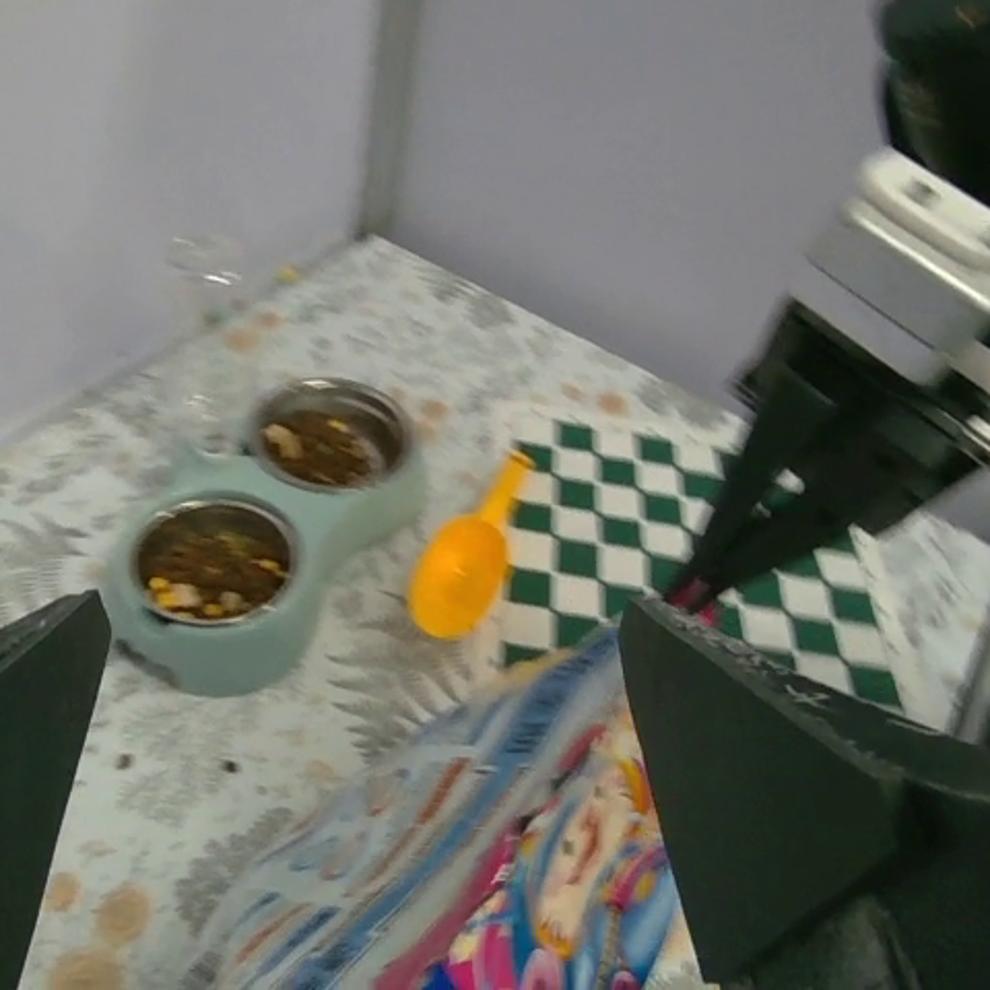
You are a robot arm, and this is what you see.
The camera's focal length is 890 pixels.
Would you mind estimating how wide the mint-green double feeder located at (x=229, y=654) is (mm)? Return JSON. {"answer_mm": 149}
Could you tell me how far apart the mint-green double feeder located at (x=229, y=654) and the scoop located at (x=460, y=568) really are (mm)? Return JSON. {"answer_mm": 179}
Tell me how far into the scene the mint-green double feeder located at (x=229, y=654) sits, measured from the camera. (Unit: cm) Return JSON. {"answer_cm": 58.4}
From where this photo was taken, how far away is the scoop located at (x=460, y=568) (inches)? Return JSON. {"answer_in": 25.5}
